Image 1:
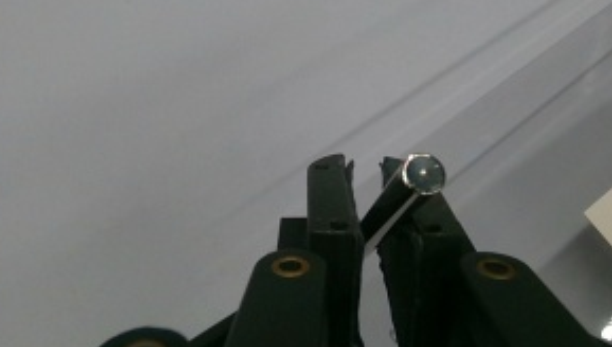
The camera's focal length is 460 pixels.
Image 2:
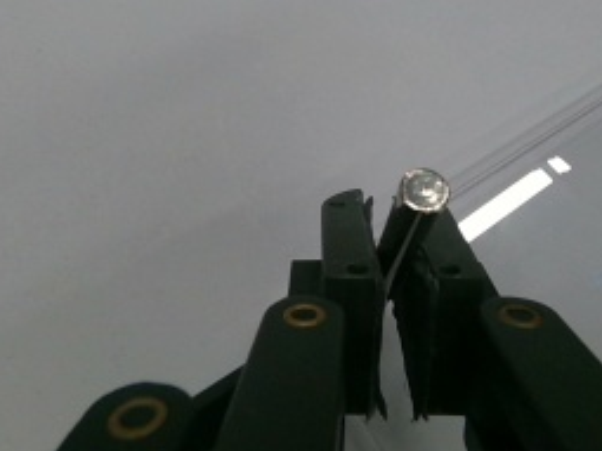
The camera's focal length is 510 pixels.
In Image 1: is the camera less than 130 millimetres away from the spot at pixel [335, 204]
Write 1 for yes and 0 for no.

1

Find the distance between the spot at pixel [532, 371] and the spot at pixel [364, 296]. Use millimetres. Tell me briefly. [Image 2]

28 millimetres

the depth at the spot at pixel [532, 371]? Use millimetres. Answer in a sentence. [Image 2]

It's roughly 61 millimetres from the lens.

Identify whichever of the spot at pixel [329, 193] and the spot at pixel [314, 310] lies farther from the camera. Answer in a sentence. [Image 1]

The spot at pixel [329, 193] is the farther one.

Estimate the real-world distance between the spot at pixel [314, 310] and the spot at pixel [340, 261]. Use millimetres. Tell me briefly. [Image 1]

Close to 19 millimetres.

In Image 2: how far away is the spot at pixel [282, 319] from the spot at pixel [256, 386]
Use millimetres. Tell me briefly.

roughly 14 millimetres

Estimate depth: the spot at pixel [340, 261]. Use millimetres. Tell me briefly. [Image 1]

Maybe 82 millimetres.

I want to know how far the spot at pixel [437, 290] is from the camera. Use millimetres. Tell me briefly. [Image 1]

About 79 millimetres from the camera.

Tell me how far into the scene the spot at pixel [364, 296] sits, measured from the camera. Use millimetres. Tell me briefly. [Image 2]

Roughly 82 millimetres.

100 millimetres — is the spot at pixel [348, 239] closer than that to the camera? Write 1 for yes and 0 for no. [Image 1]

1

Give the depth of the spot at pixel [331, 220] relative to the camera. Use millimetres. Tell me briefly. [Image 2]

102 millimetres from the camera.

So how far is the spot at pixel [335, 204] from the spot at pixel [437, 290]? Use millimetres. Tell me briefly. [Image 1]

Estimated: 25 millimetres.

